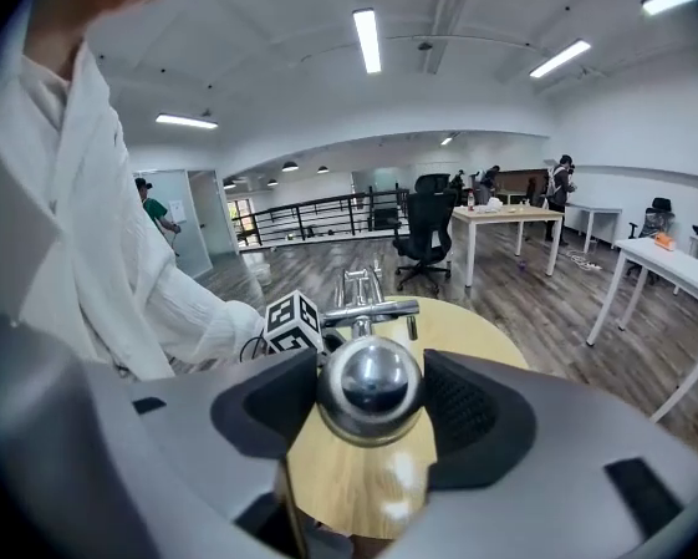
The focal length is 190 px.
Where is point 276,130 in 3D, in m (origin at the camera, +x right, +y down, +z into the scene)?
(-1.713, -3.300, 3.389)

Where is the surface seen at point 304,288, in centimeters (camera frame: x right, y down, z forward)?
(-57.9, 11.6, 242.6)

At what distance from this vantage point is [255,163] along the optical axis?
3897 millimetres

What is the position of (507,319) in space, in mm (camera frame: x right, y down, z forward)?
(1275, 359, 1234)

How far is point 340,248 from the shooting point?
377.0cm

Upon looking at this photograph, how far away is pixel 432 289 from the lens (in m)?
1.874

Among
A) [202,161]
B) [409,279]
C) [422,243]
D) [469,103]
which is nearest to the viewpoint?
[422,243]

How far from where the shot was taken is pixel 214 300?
0.281 m

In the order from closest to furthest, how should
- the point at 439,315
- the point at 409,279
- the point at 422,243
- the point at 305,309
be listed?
the point at 305,309, the point at 439,315, the point at 422,243, the point at 409,279

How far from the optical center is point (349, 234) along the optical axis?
4.369m

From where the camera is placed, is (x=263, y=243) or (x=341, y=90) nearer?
(x=341, y=90)

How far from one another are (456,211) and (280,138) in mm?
4046

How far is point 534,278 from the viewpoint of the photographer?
1569 mm

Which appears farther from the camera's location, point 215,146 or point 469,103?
point 215,146

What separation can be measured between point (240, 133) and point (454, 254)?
17.832ft

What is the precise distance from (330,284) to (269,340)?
7.006 feet

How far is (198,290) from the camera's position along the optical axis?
26.7 cm

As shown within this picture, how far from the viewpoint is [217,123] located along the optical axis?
8.190ft

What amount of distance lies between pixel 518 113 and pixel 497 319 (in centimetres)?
446.3

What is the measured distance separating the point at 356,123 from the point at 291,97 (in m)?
1.594

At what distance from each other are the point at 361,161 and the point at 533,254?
4.505 m

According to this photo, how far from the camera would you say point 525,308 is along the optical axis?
49.62 inches
